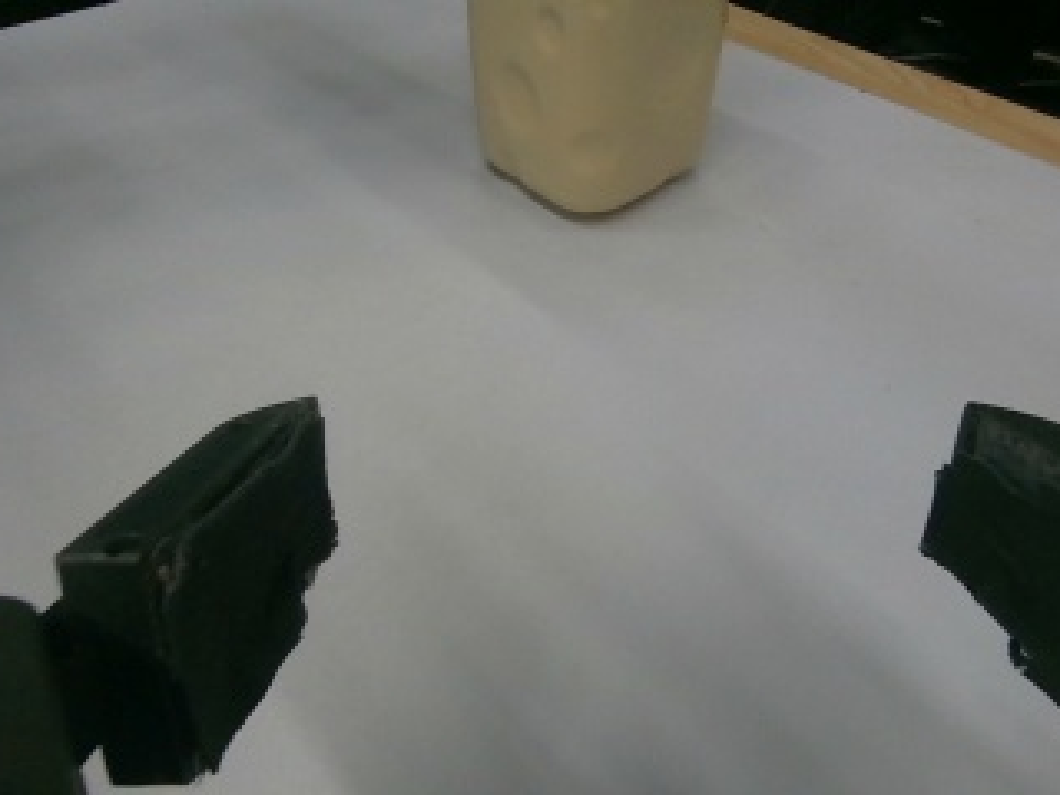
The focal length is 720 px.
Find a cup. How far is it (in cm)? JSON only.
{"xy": [597, 97], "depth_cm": 26.1}
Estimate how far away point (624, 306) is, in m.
0.272
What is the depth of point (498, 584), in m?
0.196
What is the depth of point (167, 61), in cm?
40.4
